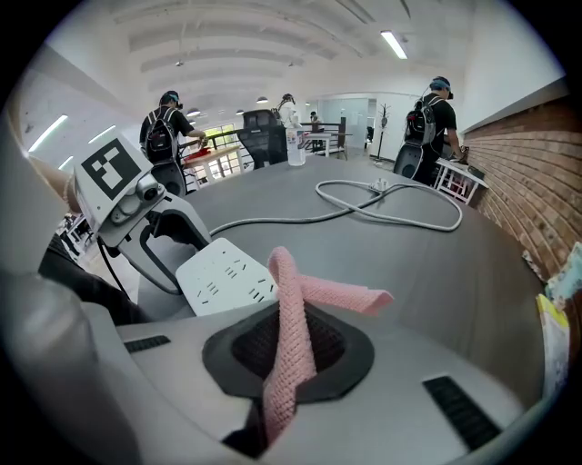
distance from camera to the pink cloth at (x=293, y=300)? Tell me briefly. Relative to the camera, the pink cloth at (x=293, y=300) sits at a depth of 3.3 inches.
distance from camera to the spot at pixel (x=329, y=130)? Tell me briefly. Relative to the camera, the spot at pixel (x=329, y=130) sits at a depth of 159.1 inches.
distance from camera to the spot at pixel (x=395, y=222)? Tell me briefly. Relative to the camera, the spot at pixel (x=395, y=222) sits at a depth of 9.2 inches.
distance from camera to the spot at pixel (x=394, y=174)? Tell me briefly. Relative to the camera, the spot at pixel (x=394, y=174) sits at a depth of 17.7 inches.
